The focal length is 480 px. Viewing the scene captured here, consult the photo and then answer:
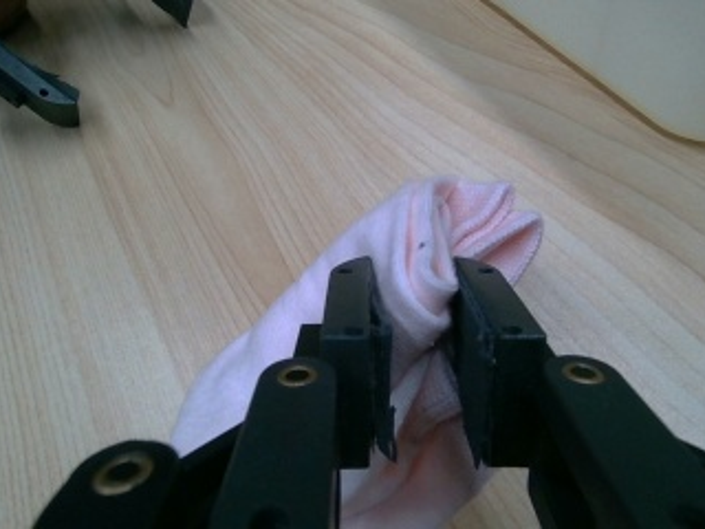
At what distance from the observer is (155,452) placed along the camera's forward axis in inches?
2.22

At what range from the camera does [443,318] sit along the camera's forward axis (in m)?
0.09

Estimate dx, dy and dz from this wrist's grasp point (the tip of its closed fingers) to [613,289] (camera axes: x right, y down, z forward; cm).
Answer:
(6.4, 0.1, 2.7)

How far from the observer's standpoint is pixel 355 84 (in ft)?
0.68

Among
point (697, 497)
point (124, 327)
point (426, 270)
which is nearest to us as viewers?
point (697, 497)

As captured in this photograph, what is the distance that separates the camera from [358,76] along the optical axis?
0.21 meters

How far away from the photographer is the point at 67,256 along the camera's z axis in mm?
182

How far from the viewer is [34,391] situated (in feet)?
0.51

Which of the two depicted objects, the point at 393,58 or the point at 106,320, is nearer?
the point at 106,320

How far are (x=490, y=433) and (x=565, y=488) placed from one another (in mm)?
12

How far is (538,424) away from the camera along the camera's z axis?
0.07 metres

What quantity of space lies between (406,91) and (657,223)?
0.11 m

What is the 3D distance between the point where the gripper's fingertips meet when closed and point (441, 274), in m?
0.02

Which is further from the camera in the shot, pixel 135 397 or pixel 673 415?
pixel 135 397

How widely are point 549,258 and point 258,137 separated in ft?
0.40

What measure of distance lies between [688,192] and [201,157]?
179 millimetres

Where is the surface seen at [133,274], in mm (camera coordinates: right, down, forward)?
(-77, 3, 172)

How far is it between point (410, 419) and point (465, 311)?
0.03 metres

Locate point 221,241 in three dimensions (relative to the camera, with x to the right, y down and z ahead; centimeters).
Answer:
(-4.7, -0.8, 17.3)

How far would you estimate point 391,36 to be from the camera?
220 mm

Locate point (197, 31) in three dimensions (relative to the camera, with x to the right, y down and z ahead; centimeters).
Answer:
(-8.0, -12.0, 25.0)

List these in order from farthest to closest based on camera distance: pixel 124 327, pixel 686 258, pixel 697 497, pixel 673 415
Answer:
pixel 124 327, pixel 686 258, pixel 673 415, pixel 697 497

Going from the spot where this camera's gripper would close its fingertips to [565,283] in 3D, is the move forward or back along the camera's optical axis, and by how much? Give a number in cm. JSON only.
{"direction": "forward", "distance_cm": 3.1}

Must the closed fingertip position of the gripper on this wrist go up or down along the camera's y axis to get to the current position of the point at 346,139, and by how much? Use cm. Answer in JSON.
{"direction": "up", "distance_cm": 5.6}

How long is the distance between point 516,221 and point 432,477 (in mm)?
57

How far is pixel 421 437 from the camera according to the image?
0.300ft

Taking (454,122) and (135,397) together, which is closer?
(135,397)
